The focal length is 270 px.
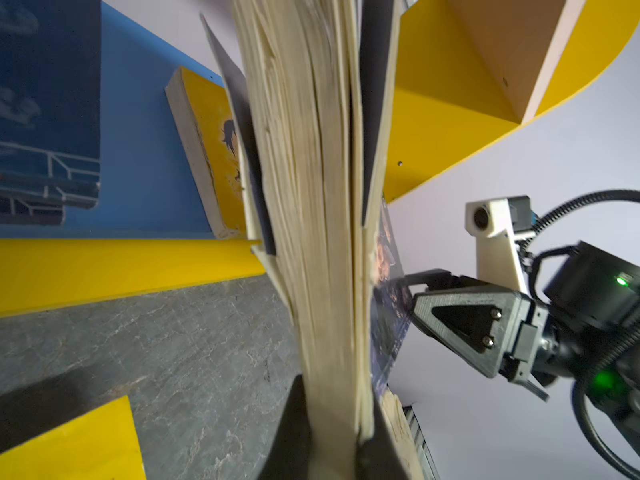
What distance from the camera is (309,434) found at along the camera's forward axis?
2.72 inches

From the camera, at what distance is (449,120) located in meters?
0.32

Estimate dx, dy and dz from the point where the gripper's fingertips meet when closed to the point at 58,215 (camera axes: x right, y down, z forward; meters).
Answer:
(-0.131, -0.061, 0.042)

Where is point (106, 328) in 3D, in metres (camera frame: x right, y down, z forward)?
(-0.202, 0.078, 0.259)

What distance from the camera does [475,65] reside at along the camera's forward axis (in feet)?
0.99

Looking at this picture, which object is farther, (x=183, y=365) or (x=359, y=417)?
(x=183, y=365)

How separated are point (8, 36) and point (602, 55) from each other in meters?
0.43

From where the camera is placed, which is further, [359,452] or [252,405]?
[252,405]

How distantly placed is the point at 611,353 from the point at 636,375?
2.1cm

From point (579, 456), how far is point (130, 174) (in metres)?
0.89

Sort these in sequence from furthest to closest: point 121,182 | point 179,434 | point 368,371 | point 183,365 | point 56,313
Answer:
point 183,365 > point 179,434 > point 56,313 > point 121,182 > point 368,371

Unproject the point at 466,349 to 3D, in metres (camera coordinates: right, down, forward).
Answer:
(0.113, 0.078, 0.206)

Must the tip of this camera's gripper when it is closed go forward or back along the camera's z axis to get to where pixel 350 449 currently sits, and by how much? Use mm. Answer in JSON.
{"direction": "back", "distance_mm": 31}

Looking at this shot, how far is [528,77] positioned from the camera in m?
0.22

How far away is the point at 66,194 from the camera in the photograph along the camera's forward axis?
0.12m

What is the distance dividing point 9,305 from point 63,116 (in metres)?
0.19

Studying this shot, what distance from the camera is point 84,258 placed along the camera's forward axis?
0.26 metres

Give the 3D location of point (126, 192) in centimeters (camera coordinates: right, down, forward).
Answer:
(-12.7, -2.9, 17.8)

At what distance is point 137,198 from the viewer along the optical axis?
0.600ft

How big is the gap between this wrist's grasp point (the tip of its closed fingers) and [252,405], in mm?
304

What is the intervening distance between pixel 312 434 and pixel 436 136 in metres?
0.34

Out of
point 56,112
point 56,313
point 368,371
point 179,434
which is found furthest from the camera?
point 179,434

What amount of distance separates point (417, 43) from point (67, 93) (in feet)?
1.18

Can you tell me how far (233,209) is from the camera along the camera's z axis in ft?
0.75

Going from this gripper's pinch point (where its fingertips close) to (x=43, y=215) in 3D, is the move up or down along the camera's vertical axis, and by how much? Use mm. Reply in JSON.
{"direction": "up", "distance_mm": 61}

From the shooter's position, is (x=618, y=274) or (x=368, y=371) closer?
(x=368, y=371)

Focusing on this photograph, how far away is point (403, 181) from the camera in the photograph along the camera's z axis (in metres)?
0.35
